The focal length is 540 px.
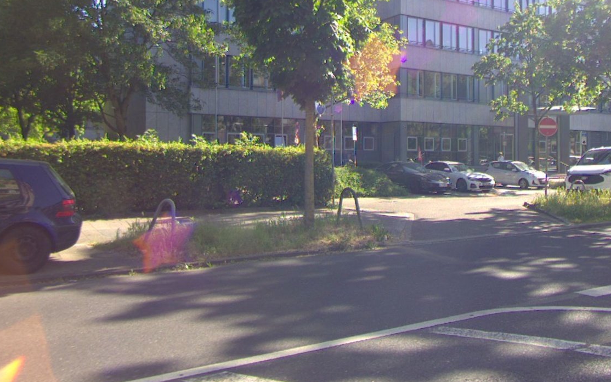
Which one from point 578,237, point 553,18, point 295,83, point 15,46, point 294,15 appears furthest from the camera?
point 15,46

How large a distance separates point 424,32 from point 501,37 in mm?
8403

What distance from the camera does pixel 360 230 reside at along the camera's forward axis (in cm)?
988

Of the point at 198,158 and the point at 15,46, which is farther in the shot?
the point at 15,46

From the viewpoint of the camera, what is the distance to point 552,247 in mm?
8757

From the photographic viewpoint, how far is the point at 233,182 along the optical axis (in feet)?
45.6

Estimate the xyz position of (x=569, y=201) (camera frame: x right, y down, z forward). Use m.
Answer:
(7.16, 0.26, 14.89)

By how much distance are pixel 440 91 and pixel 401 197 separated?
78.8ft

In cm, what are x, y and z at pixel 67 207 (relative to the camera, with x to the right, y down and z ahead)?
(-331, 22, 750)

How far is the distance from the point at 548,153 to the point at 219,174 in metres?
42.3

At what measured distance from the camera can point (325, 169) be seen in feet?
49.8

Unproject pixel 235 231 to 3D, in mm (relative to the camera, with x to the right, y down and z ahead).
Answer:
(-1164, 640, 9041)

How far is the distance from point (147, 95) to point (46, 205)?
960 inches

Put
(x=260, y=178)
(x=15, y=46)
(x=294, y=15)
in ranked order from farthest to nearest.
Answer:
(x=15, y=46) → (x=260, y=178) → (x=294, y=15)

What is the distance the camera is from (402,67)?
128ft

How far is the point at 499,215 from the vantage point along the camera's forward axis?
13.6 metres

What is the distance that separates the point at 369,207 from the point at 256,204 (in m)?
3.08

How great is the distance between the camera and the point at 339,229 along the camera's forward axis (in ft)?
31.7

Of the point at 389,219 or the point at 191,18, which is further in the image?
the point at 191,18

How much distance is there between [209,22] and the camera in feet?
84.6

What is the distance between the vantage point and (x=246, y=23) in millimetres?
9406

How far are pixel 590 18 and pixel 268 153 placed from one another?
11.7 meters

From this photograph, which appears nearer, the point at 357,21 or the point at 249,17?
the point at 249,17
